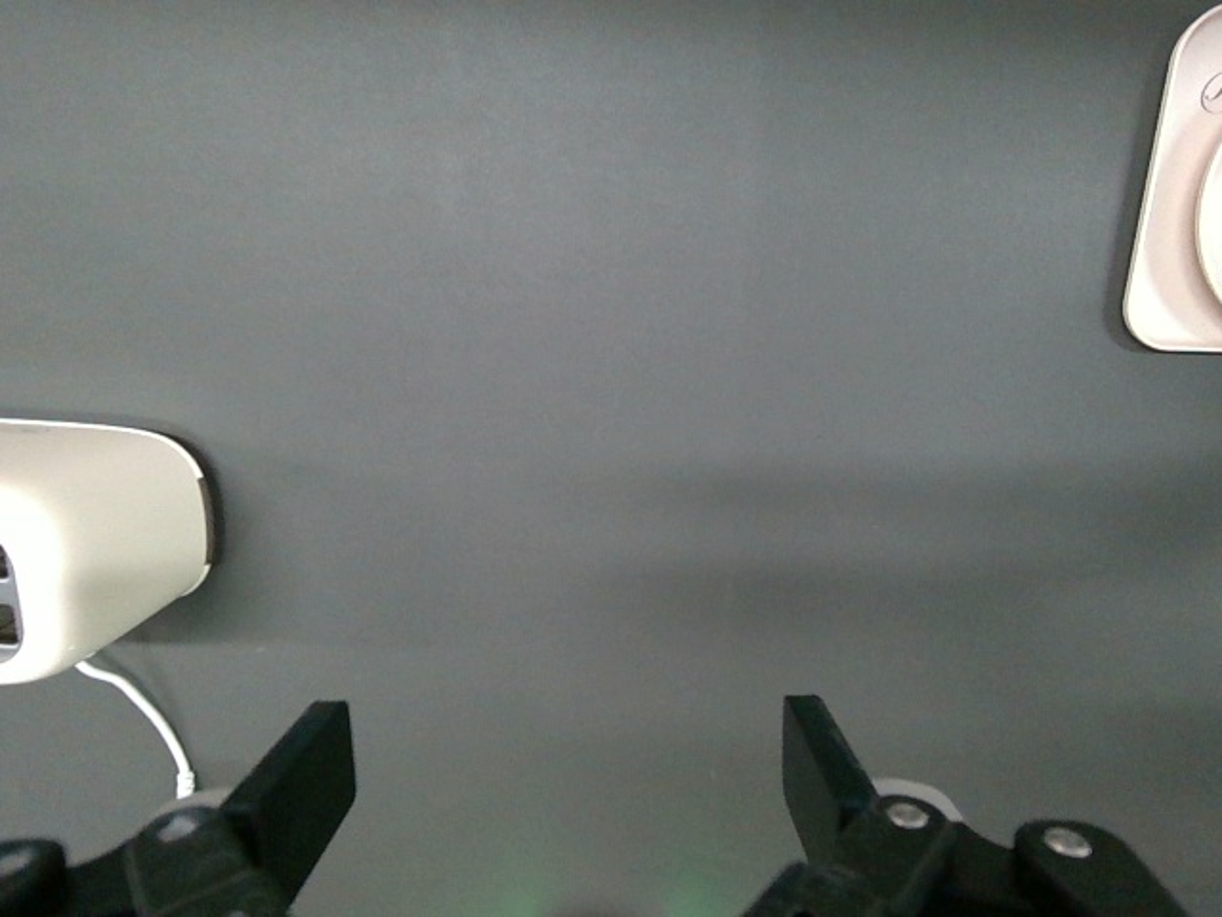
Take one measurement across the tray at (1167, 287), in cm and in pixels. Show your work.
Physical size ≈ 19.8 cm
Edge pixels: (1172, 50), (1172, 350)
Size in the image = 350 - 50 = 300 px
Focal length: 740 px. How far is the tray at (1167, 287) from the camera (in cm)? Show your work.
Depth = focal length × physical size / size in the image = 740 × 19.8 / 300 = 48.8 cm
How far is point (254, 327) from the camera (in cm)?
54.5
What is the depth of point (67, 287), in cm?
54.2
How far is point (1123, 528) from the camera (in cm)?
56.5
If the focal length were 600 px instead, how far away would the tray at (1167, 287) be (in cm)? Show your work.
Depth = focal length × physical size / size in the image = 600 × 19.8 / 300 = 39.6 cm
